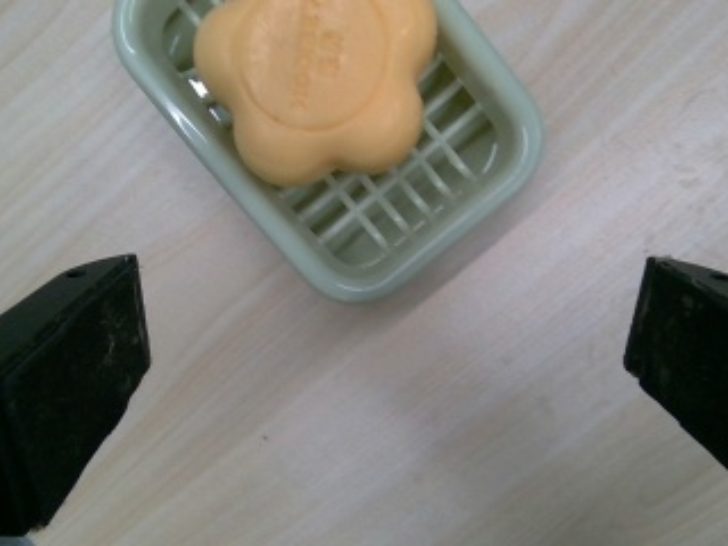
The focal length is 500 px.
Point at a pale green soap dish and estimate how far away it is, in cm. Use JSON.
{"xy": [360, 228], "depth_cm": 17.9}
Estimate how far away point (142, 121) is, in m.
0.18
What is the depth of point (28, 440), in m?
0.06
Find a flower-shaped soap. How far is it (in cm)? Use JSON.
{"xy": [310, 64], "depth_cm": 12.3}
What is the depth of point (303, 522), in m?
0.20
